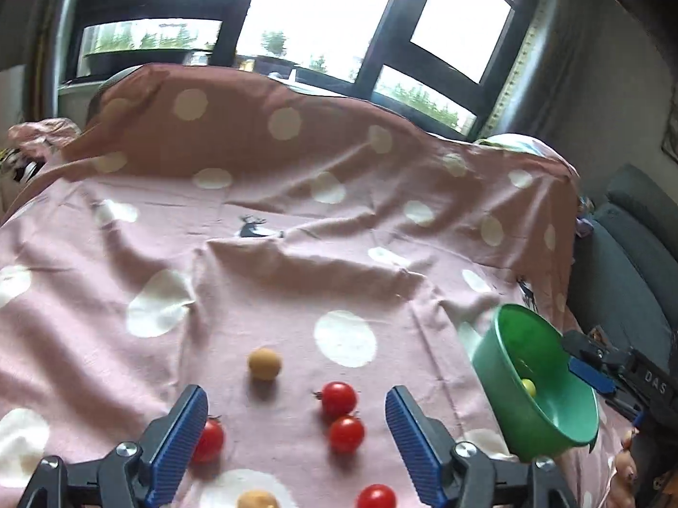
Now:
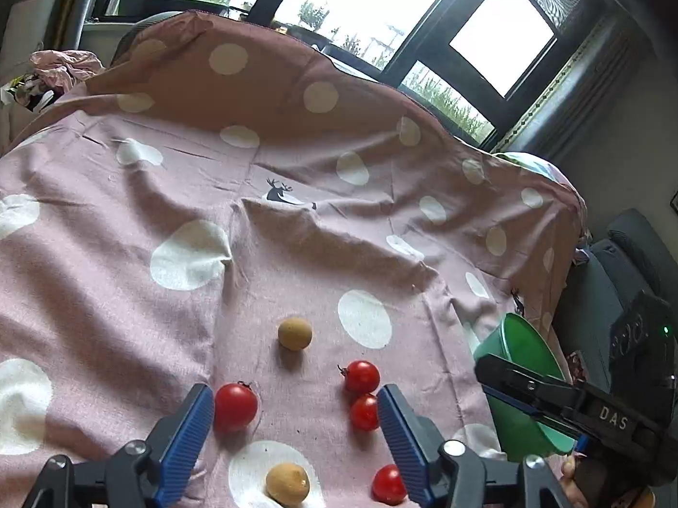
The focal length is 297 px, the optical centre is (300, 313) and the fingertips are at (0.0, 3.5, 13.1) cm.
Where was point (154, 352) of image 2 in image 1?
[126, 394]
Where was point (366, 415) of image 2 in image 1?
[343, 437]
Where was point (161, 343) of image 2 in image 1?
[133, 387]
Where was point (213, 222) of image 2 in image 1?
[176, 270]
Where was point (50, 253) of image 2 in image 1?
[41, 316]
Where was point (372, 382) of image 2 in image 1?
[348, 403]
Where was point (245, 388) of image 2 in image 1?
[212, 420]
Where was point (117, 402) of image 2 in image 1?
[99, 440]
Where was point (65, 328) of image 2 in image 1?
[56, 380]
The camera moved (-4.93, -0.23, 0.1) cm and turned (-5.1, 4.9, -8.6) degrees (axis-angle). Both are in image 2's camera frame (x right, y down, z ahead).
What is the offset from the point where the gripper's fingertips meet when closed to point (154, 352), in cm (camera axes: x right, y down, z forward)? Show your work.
Match in image 1: (126, 394)
Lens distortion: too large to triangulate
Estimated depth ≈ 15.6 cm
Right of the camera ≈ -8.4 cm
Down from the camera ≈ 2.2 cm
Offset = (right, down, depth) − fingertips = (-8.4, 2.2, 15.6) − (0.0, 3.5, 13.1) = (-8.4, -1.3, 2.5) cm
If I closed now, would that point be between the fingertips? no
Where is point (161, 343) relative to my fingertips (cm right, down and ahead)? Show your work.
Match in image 1: (133, 387)
Lens distortion: too large to triangulate
Estimated depth ≈ 16.6 cm
Right of the camera ≈ -8.4 cm
Down from the camera ≈ 1.8 cm
Offset = (right, down, depth) − fingertips = (-8.4, 1.8, 16.6) − (0.0, 3.5, 13.1) = (-8.4, -1.7, 3.5) cm
If I closed now, would that point be between the fingertips? no
